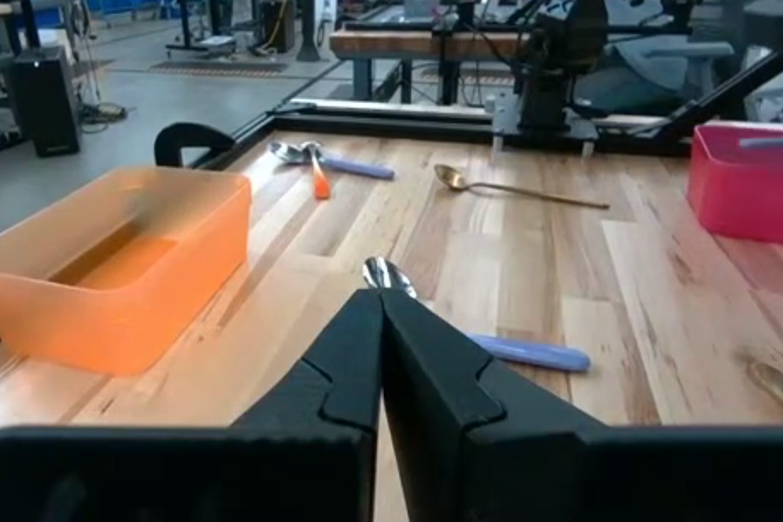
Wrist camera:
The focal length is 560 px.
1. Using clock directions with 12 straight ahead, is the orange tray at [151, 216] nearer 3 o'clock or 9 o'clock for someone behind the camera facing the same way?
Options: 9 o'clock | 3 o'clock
9 o'clock
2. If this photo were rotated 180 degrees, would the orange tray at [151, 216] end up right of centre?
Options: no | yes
yes
